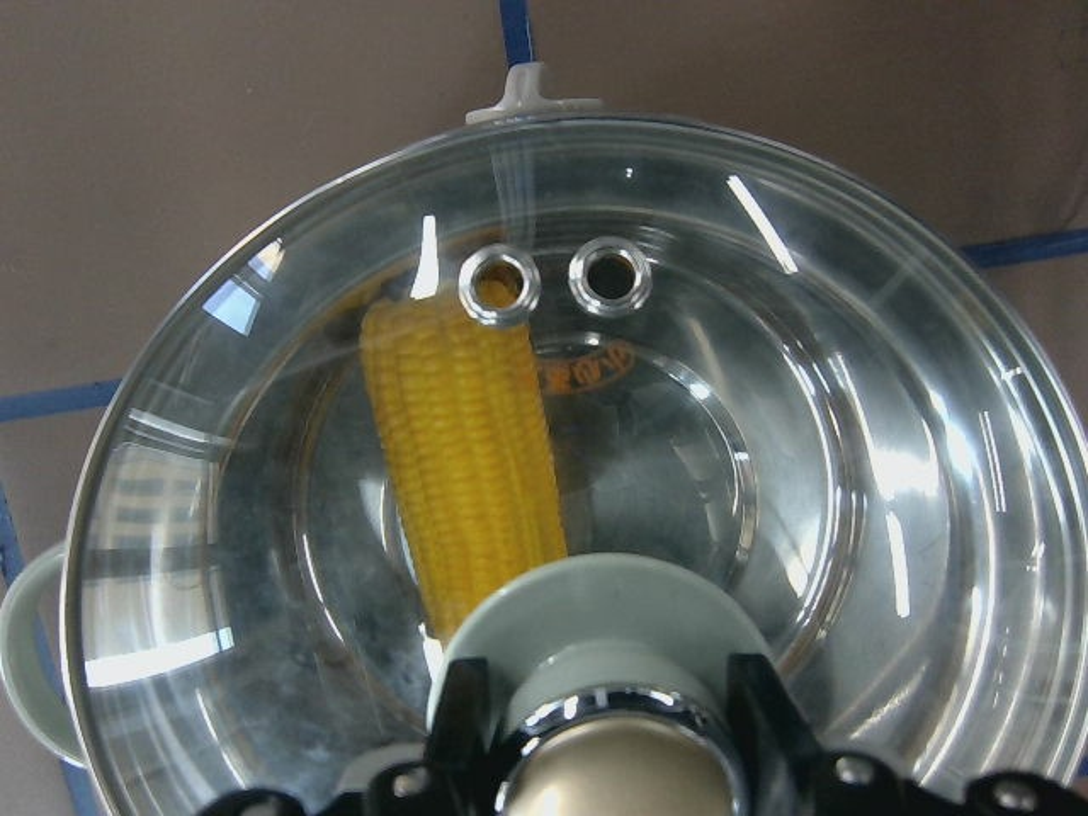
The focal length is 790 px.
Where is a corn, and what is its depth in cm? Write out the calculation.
Position in the image: (451, 381)
Endpoints: (392, 475), (547, 437)
Size in pixels = √((547 − 392)² + (475 − 437)²) = 160 px
Actual size ≈ 4.8 cm
Distance from the camera = focal length × actual size ÷ size in pixels = 790 × 4.8 ÷ 160 = 23.7 cm
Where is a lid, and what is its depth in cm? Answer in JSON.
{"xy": [667, 340], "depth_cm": 27.6}
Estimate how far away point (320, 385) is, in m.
0.221
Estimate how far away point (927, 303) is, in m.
0.190
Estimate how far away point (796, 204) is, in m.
0.188
